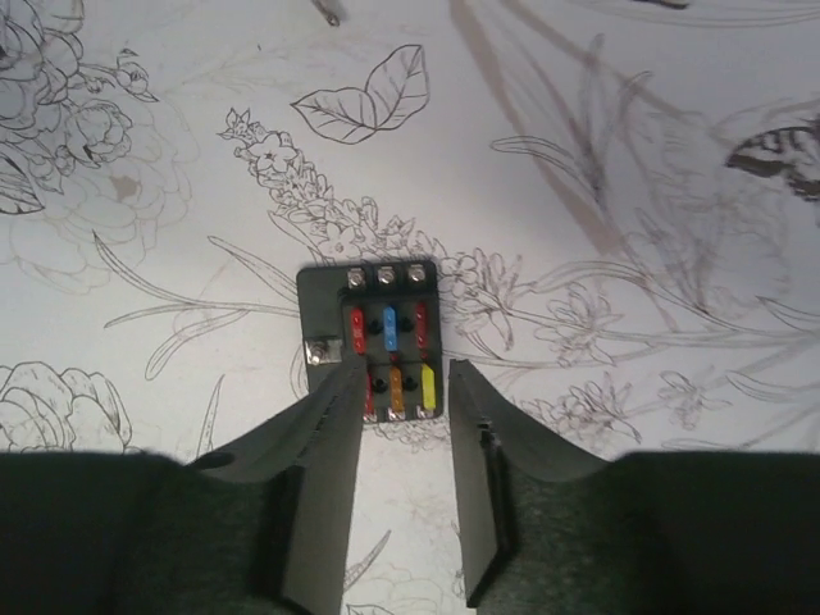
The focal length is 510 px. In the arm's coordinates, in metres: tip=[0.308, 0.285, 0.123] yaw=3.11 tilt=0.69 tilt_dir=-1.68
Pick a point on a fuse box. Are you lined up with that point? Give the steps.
Fuse box: at (374, 310)
Where the gripper would land if lowered straight down: (391, 312)
Error right in the picture: about -0.008 m
Error up in the picture: about 0.000 m
Picture right, in the arm's axes = (cos(yaw), sin(yaw)) = (cos(3.11), sin(3.11)) = (-1.000, 0.032)
Picture up, in the arm's axes = (-sin(yaw), cos(yaw)) = (-0.032, -1.000)
Move = error right * picture right + error up * picture up = -0.008 * (-1.000, 0.032) + 0.000 * (-0.032, -1.000) = (0.008, 0.000) m
Goal = tip + move = (0.308, 0.285) + (0.008, 0.000) = (0.316, 0.285) m
Distance to move = sqrt(0.008^2 + 0.000^2) = 0.008 m
Lined up (within 0.02 m)? 0.008 < 0.02, so yes
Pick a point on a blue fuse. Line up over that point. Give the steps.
Blue fuse: at (391, 338)
Where the gripper would land if lowered straight down: (391, 312)
Error right in the picture: about -0.001 m
Error up in the picture: about -0.012 m
Picture right, in the arm's axes = (cos(yaw), sin(yaw)) = (cos(3.11), sin(3.11)) = (-1.000, 0.032)
Picture up, in the arm's axes = (-sin(yaw), cos(yaw)) = (-0.032, -1.000)
Move = error right * picture right + error up * picture up = -0.001 * (-1.000, 0.032) + (-0.012) * (-0.032, -1.000) = (0.001, 0.012) m
Goal = tip + move = (0.308, 0.285) + (0.001, 0.012) = (0.309, 0.297) m
Distance to move = sqrt(0.001^2 + 0.012^2) = 0.012 m
Lined up before the move (within 0.02 m)? 0.012 < 0.02, so yes
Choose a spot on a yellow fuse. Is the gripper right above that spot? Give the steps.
Yellow fuse: at (428, 377)
Where the gripper would land if lowered straight down: (391, 312)
Error right in the picture: about 0.017 m
Error up in the picture: about -0.031 m
Picture right, in the arm's axes = (cos(yaw), sin(yaw)) = (cos(3.11), sin(3.11)) = (-1.000, 0.032)
Picture up, in the arm's axes = (-sin(yaw), cos(yaw)) = (-0.032, -1.000)
Move = error right * picture right + error up * picture up = 0.017 * (-1.000, 0.032) + (-0.031) * (-0.032, -1.000) = (-0.016, 0.032) m
Goal = tip + move = (0.308, 0.285) + (-0.016, 0.032) = (0.292, 0.317) m
Distance to move = sqrt((-0.016)^2 + 0.032^2) = 0.036 m
Lined up (within 0.02 m)? 0.036 >= 0.02, so no
